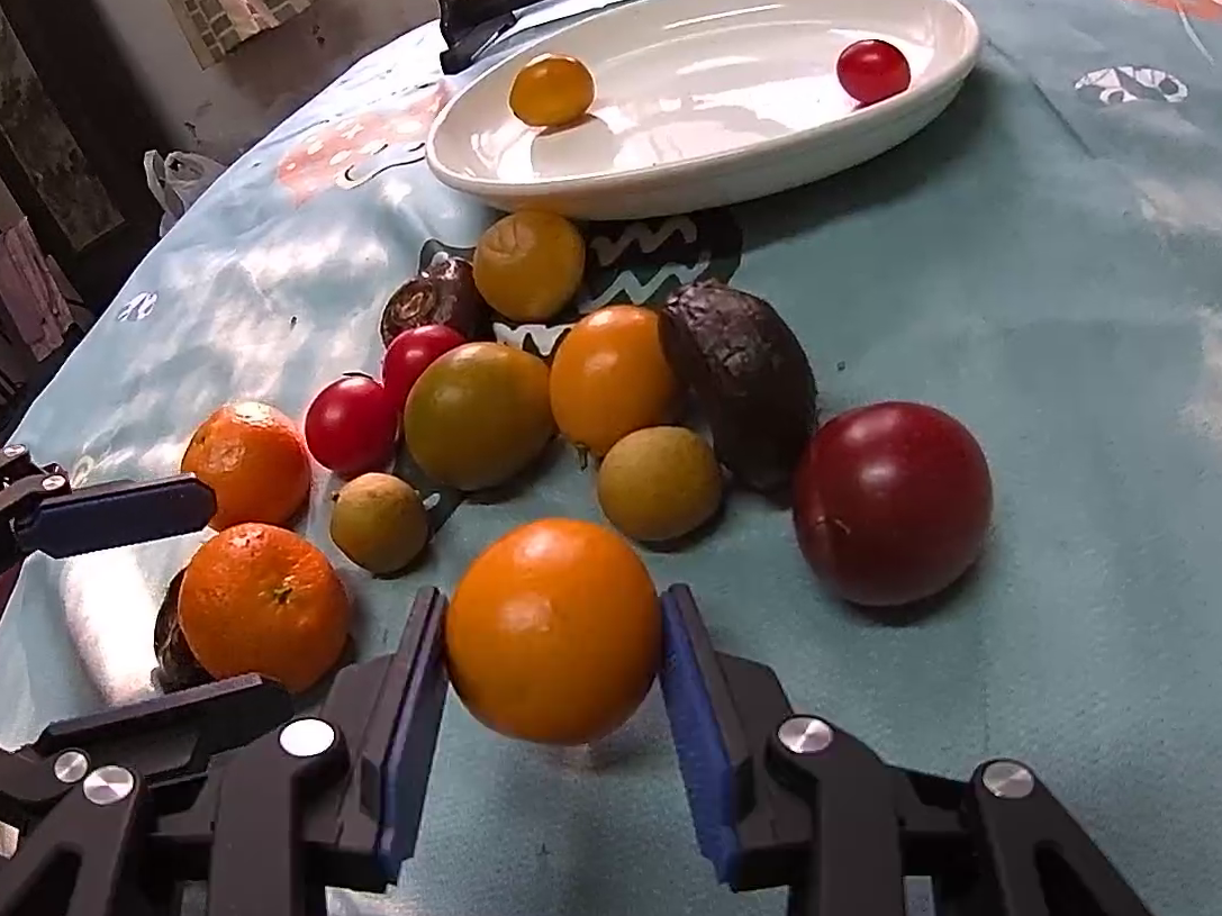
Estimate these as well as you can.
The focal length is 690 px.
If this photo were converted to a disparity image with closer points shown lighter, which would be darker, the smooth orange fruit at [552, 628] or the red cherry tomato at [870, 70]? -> the red cherry tomato
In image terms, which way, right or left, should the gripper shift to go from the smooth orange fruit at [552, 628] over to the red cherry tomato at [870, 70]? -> right
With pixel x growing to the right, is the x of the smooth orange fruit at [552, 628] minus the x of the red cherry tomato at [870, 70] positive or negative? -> negative
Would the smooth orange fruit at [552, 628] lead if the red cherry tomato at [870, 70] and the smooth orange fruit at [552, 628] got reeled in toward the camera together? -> yes
